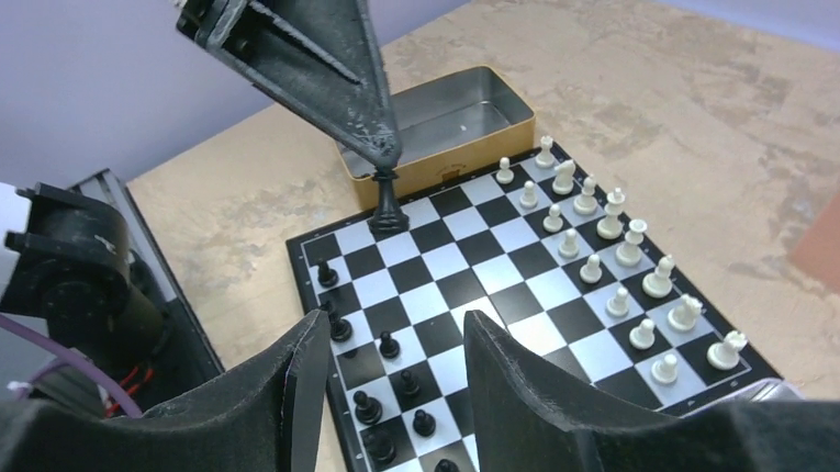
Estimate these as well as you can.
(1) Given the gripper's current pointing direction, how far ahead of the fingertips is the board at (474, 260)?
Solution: 17.4 centimeters
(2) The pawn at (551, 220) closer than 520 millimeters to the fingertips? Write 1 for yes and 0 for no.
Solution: 1
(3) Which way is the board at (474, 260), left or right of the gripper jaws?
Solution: right
